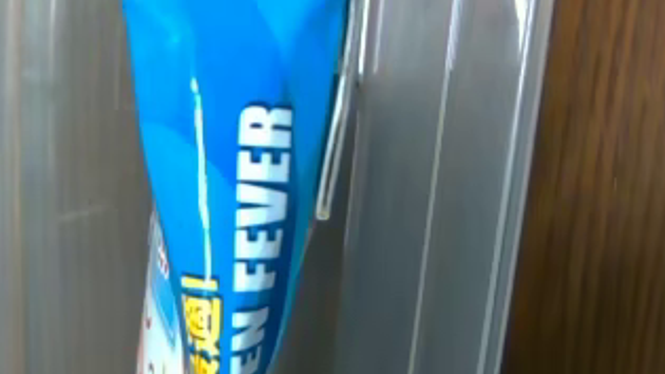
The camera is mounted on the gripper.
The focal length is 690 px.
[INFO] the spot at (x=309, y=96) observed depth (cm): 7.4
[INFO] 3D dist the spot at (x=471, y=208) to the spot at (x=368, y=330) (cm): 5.7
[INFO] Distance (the spot at (x=220, y=170), the spot at (x=309, y=96)) (cm): 1.2
[INFO] the spot at (x=340, y=334) distance from lens (cm): 24.9
[INFO] the spot at (x=66, y=113) depth value (cm): 21.9
